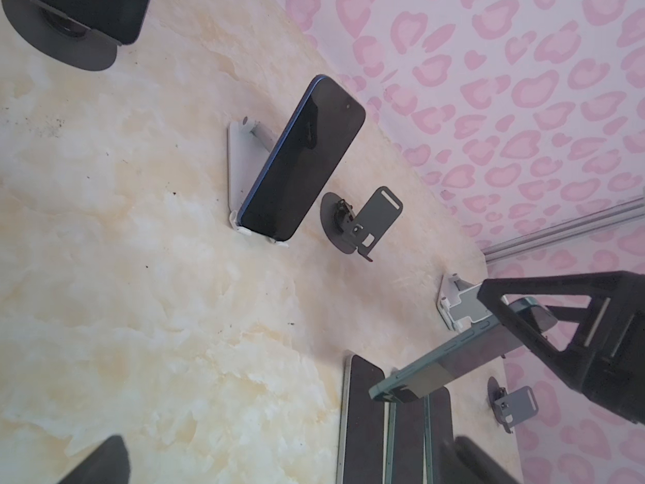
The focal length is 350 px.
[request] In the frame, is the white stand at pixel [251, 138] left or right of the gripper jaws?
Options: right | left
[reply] left
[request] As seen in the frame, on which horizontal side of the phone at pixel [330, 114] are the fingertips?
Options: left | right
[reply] left
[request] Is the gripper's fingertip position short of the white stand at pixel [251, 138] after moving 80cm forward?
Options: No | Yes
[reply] No
